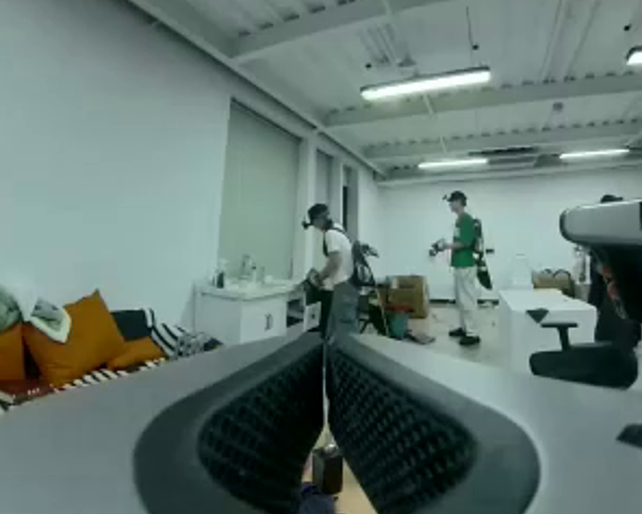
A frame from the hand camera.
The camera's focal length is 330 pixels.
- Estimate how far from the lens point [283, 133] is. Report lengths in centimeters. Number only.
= 392.9
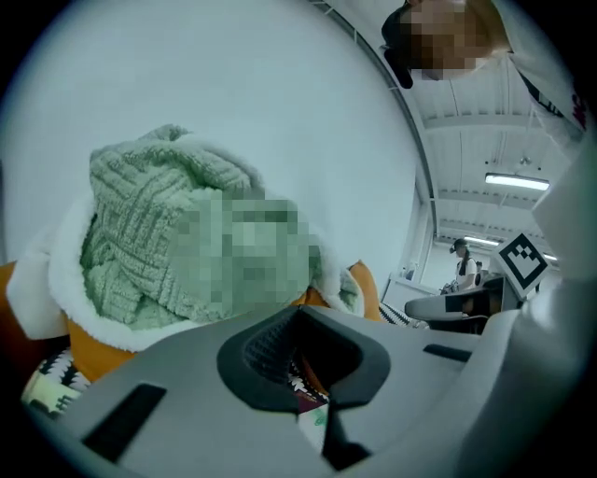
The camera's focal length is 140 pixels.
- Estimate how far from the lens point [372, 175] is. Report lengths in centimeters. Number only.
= 81.6
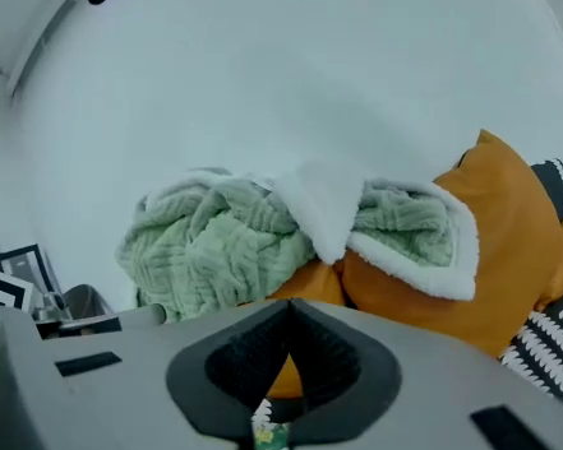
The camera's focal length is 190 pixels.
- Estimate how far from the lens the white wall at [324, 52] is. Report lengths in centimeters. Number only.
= 39.2
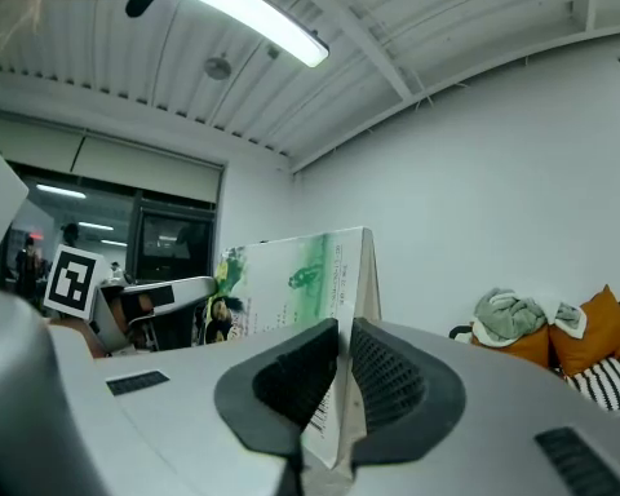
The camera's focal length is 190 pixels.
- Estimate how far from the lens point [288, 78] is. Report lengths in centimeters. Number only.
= 143.9
